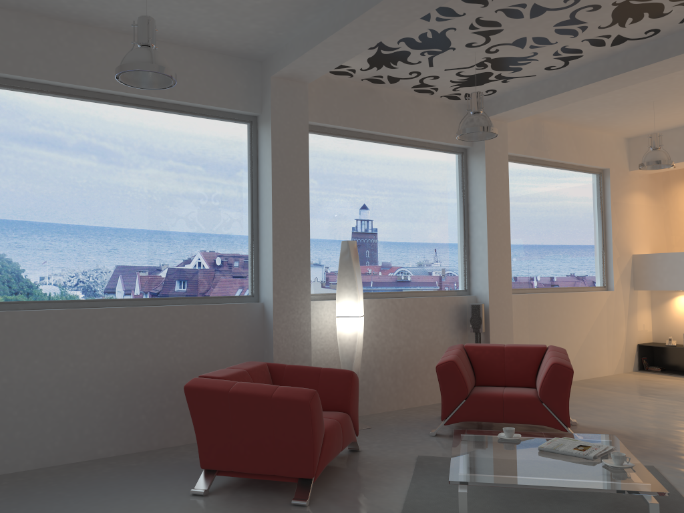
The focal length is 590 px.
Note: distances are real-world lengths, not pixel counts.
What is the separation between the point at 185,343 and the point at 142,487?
1.39m

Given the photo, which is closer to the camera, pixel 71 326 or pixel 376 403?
pixel 71 326

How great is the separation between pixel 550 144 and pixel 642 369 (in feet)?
12.2

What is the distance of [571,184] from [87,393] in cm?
678

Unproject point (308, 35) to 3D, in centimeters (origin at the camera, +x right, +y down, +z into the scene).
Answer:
(-28, -184, 492)

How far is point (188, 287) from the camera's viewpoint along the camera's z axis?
17.5ft

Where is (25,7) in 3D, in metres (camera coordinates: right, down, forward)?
(-2.40, -1.89, 4.49)

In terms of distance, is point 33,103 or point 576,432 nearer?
point 33,103

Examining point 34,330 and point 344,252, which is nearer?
point 34,330

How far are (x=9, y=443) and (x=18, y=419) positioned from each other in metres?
0.18

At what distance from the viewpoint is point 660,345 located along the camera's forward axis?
28.5 feet

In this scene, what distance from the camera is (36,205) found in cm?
469

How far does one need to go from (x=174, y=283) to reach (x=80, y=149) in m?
1.35

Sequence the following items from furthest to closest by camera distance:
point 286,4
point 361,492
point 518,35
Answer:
point 518,35
point 286,4
point 361,492

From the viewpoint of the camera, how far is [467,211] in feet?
23.7

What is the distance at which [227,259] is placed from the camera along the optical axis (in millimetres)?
5542

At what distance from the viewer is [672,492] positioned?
12.3 feet

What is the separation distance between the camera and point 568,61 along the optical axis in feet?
19.0

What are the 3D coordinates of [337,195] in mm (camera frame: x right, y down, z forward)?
(-46, -644, 6244)

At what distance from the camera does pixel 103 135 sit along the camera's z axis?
196 inches

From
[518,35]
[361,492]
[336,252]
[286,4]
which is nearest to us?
[361,492]

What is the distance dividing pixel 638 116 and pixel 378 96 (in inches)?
148

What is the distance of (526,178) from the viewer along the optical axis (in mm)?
7883
